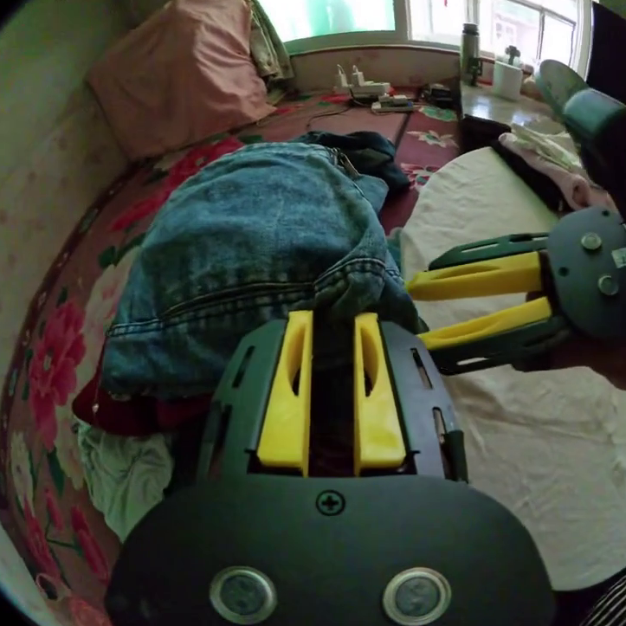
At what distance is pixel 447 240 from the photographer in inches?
12.80

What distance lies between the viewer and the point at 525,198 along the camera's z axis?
0.331 metres

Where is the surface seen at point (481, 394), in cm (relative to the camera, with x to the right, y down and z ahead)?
(19.2, 9.4, 22.6)

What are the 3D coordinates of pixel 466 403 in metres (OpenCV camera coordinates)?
(0.170, 0.102, 0.227)

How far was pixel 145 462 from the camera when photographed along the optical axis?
0.314 meters

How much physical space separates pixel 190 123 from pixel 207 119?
99 millimetres

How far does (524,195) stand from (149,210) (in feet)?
3.787

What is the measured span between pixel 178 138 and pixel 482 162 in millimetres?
1328

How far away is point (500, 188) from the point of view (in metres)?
0.354

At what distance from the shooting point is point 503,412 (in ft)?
0.689

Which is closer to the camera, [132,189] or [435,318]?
[435,318]

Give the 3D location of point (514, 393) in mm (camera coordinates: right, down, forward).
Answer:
(236, 96, 214)

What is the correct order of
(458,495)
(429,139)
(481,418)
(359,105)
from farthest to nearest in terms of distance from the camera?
1. (359,105)
2. (429,139)
3. (481,418)
4. (458,495)

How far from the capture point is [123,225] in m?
0.805

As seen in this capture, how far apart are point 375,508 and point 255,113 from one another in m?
1.323

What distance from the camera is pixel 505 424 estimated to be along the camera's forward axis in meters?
0.203

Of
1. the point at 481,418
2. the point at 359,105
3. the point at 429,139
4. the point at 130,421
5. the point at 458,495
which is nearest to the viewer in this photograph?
the point at 458,495

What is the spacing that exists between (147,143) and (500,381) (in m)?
1.754

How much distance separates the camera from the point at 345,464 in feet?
0.877

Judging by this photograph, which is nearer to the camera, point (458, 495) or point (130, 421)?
point (458, 495)

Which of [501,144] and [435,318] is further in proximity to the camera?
[501,144]

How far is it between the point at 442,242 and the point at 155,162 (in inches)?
59.33

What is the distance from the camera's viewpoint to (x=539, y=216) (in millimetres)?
308
